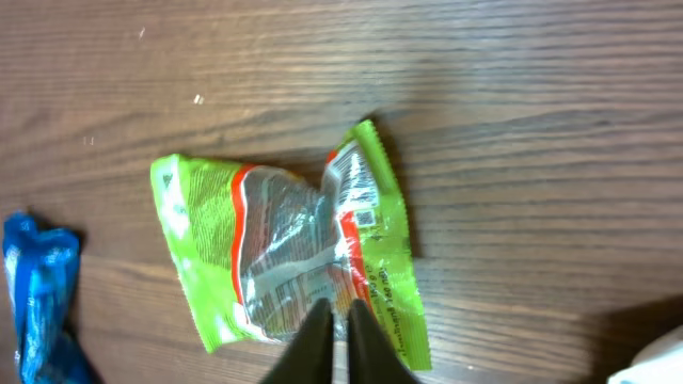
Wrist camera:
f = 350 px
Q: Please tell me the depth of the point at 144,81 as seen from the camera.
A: The depth is 8.8 inches.
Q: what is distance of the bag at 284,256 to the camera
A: Depth: 7.3 inches.
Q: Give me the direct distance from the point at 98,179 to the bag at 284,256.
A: About 6.8 inches apart.
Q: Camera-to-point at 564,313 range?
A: Somewhere near 8.2 inches.
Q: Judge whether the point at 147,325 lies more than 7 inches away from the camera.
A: yes
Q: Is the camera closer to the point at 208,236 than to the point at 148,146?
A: yes
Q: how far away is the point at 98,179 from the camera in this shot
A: Roughly 10.1 inches.
